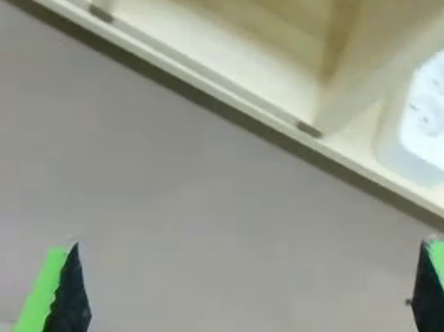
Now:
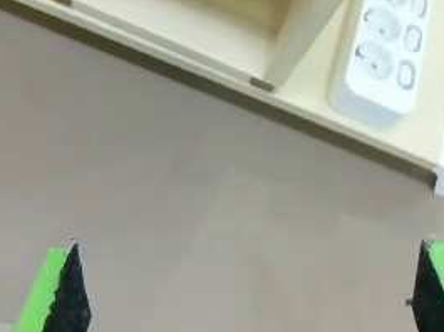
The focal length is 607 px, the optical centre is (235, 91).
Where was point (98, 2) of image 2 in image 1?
[141, 22]
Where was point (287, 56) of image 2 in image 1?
[347, 106]
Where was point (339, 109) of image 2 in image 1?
[386, 163]
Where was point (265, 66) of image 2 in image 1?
[315, 111]
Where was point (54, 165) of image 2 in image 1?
[76, 194]
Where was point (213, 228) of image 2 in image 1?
[241, 277]
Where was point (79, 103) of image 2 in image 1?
[108, 127]
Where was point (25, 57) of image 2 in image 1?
[53, 70]
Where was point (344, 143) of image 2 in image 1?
[382, 194]
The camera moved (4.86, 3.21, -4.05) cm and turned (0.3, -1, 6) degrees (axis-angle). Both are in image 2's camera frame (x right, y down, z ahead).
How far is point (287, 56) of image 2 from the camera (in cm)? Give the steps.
In image 1: (347, 106)
Lens distortion: small
With the camera's turn undone = (347, 106) rotated by (-0.3, 1, -6) degrees = (359, 97)
Shift in x = 359 − 287 = 72 px
Pixels from centre = 359 − 235 = 124 px
Depth = (focal length × move right − pixels from centre × move ahead) / shift = (607 × 4.86 − 124 × (-4.05)) / 72 = (2950.02 − (-502.2)) / 72 = 3452.22 / 72 = 47.9 cm
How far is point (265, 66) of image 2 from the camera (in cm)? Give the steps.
In image 1: (315, 111)
Lens distortion: small
With the camera's turn undone = (315, 111) rotated by (-0.3, 1, -6) degrees = (328, 105)
Shift in x = 328 − 265 = 63 px
Pixels from centre = 328 − 235 = 93 px
Depth = (focal length × move right − pixels from centre × move ahead) / shift = (607 × 4.86 − 93 × (-4.05)) / 63 = (2950.02 − (-376.65)) / 63 = 3326.67 / 63 = 52.8 cm
